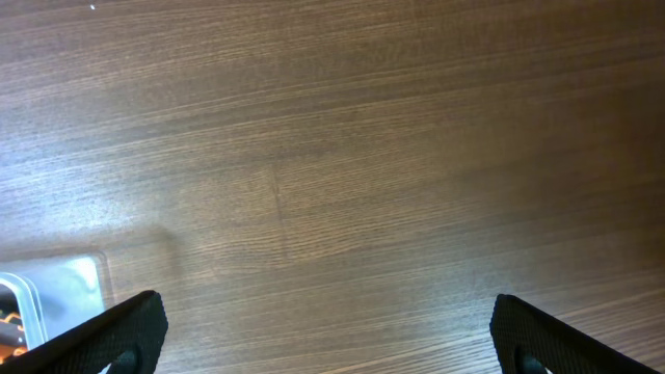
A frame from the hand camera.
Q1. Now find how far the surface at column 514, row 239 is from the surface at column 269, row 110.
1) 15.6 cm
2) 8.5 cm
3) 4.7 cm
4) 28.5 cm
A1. 4

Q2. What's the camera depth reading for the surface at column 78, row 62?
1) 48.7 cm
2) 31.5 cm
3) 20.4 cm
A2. 2

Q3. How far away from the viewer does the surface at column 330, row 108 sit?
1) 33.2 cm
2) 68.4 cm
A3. 1

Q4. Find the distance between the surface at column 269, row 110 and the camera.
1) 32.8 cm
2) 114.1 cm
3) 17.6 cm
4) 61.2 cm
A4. 1

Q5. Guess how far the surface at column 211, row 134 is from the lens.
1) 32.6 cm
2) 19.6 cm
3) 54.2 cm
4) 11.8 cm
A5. 1

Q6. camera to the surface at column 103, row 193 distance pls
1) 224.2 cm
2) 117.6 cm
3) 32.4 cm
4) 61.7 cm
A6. 3

